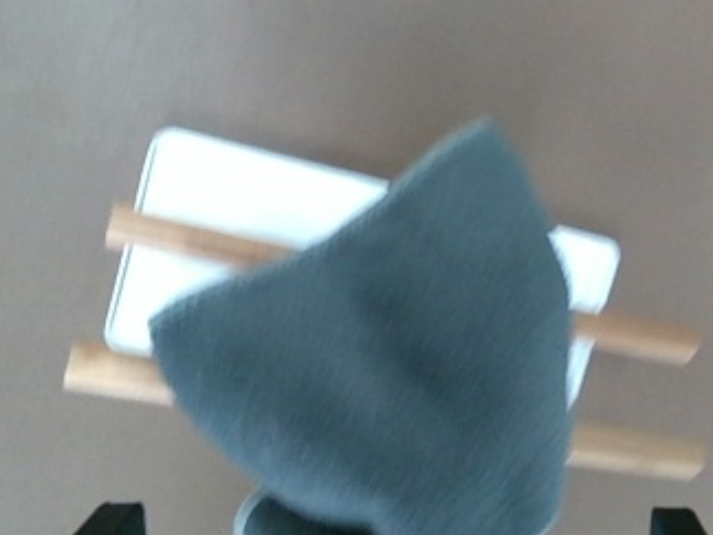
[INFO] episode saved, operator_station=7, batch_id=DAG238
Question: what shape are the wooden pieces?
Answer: Long, straight bars

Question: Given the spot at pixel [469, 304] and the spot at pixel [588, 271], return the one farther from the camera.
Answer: the spot at pixel [588, 271]

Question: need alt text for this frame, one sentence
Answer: A blue-grey cloth draped over two wooden bars above a white plate on a brownish surface.

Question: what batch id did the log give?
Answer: The batch id is DAG238.

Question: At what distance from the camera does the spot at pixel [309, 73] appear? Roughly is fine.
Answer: 400 mm

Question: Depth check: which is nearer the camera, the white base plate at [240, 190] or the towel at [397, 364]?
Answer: the towel

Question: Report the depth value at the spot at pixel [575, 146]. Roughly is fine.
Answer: 425 mm

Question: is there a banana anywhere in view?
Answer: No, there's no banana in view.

